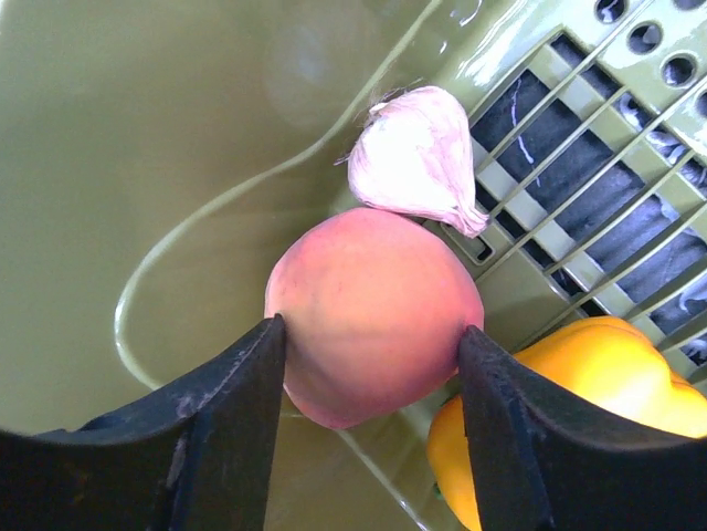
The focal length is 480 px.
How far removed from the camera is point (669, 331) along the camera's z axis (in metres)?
0.170

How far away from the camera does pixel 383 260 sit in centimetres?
14.1

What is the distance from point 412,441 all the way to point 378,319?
0.095m

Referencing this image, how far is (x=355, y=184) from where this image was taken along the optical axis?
159 millimetres

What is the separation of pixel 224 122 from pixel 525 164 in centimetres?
11.4

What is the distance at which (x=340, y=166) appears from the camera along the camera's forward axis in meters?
0.184

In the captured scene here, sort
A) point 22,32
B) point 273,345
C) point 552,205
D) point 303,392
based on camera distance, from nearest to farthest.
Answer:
point 22,32
point 273,345
point 303,392
point 552,205

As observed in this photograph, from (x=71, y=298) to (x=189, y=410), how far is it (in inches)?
2.34

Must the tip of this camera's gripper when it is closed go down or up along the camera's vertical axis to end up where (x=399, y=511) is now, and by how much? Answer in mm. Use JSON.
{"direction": "down", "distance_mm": 74}

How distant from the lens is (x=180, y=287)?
0.487 ft

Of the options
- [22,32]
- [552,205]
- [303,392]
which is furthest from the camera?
[552,205]

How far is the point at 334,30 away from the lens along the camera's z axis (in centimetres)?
12.8

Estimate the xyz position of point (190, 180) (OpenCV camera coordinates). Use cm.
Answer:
(-4.4, -2.3, 13.2)

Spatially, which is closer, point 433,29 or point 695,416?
point 695,416

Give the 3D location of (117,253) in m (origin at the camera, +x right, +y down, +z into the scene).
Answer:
(-0.060, -0.003, 0.125)

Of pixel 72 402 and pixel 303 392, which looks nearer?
pixel 72 402

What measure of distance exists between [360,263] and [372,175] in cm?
3.2

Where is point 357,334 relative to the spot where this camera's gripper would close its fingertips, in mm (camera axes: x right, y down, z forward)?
(-5, -1, -14)

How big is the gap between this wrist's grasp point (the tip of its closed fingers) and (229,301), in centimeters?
5.2

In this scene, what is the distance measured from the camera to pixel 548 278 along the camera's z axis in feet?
0.607

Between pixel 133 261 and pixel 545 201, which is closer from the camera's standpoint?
pixel 133 261

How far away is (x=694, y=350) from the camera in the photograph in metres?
0.168

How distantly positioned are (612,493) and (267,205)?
0.140m

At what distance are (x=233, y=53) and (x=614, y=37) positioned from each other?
5.18 inches

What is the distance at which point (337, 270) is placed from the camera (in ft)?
0.462

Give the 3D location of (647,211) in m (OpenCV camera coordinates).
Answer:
(0.107, -0.019, 0.166)

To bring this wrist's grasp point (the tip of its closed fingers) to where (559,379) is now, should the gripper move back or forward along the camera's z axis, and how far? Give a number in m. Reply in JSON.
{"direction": "back", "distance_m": 0.018}
